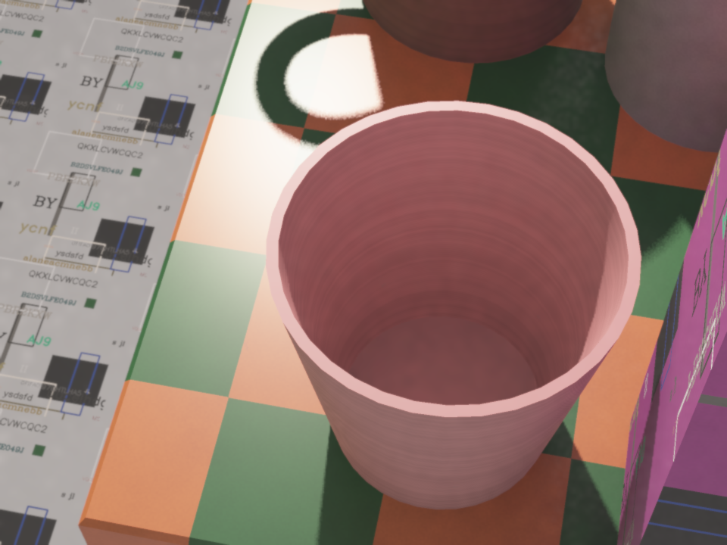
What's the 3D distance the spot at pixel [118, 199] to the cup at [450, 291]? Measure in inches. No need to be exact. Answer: 45 inches
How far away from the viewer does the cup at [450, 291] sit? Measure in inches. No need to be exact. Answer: 17 inches
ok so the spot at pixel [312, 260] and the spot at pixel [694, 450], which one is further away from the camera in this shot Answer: The spot at pixel [312, 260]
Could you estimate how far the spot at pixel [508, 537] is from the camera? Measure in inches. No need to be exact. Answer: 16 inches
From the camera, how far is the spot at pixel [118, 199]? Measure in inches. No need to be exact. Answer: 60 inches
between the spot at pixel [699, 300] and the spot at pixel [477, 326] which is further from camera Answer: The spot at pixel [477, 326]
